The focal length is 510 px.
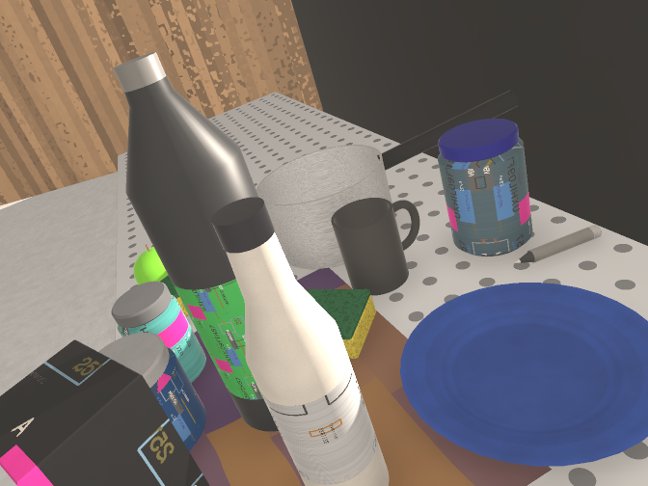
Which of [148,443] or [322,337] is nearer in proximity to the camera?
[148,443]

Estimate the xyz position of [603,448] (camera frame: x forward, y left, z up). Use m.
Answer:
(0.333, -0.174, -0.129)

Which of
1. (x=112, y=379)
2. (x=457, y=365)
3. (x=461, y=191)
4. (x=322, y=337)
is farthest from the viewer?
(x=461, y=191)

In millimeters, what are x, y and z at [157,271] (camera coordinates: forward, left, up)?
(662, 222, -38)

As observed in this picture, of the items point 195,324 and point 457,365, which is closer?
point 195,324

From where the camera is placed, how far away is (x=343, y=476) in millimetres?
330

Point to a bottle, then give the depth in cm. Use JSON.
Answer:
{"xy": [298, 358], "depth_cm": 28.4}

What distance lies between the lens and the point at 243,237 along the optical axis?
25.8 cm

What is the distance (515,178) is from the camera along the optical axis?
1.708 feet

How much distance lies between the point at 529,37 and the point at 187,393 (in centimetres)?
65.8

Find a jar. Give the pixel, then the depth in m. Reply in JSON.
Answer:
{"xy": [161, 320], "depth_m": 0.477}

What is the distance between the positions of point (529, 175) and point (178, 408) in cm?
69.1

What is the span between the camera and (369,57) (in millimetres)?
1234

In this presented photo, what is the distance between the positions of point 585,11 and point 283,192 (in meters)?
0.436

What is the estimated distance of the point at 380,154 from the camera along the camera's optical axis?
651 millimetres

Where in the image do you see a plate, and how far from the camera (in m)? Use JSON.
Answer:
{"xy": [539, 374], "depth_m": 0.410}

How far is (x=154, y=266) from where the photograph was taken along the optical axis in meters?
0.662

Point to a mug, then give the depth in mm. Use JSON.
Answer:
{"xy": [374, 243], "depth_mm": 529}

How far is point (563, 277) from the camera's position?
0.507 metres

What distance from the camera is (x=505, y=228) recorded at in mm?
541

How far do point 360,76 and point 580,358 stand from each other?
106.5 cm
